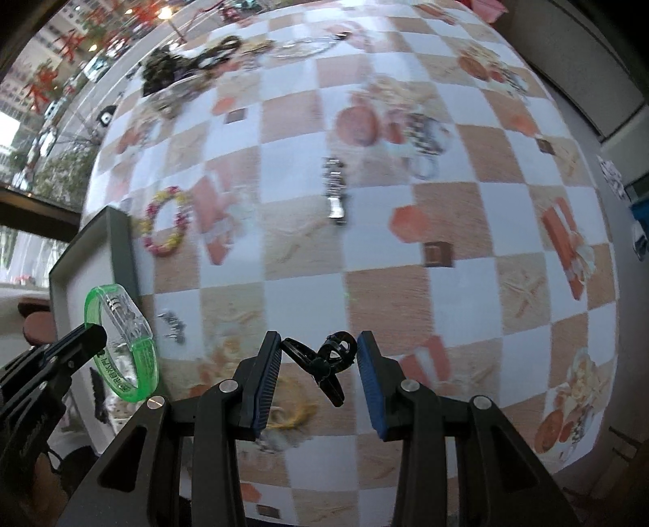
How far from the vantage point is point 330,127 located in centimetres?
20.3

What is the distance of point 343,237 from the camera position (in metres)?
0.19

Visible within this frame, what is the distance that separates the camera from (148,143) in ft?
0.81

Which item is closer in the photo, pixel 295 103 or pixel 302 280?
pixel 302 280

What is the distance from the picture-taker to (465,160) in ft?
0.59

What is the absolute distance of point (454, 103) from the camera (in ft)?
0.61

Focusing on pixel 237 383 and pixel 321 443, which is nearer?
pixel 237 383

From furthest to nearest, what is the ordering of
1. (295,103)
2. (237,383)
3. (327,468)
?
(295,103), (327,468), (237,383)

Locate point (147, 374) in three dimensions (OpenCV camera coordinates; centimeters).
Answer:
(-9.6, 5.5, 10.9)

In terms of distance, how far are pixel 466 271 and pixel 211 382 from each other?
23.8 centimetres

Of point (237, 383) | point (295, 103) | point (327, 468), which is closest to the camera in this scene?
point (237, 383)

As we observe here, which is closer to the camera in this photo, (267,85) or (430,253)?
(430,253)

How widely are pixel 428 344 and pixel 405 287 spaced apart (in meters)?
0.05

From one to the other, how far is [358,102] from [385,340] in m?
0.22

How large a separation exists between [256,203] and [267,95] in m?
0.14

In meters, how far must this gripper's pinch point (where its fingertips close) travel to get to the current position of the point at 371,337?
0.03

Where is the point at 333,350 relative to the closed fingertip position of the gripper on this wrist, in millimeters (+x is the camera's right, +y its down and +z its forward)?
(6, -3, -18)

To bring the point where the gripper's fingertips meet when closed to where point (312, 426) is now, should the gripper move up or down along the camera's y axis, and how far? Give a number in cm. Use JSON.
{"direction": "down", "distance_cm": 8.6}

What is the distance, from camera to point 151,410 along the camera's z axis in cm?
5.7

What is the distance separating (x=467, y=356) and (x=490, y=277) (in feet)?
0.22

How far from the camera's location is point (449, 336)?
16.9 cm

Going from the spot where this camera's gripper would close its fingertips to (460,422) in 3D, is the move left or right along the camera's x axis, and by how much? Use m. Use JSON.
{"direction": "right", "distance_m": 0.043}

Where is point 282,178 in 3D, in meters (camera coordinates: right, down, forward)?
(-0.031, -0.086, 0.205)

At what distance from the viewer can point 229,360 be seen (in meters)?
0.20

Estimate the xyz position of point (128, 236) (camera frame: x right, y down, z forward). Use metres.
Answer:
(-0.220, -0.046, 0.226)

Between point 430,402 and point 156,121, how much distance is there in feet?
1.38

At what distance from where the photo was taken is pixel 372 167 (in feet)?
0.63
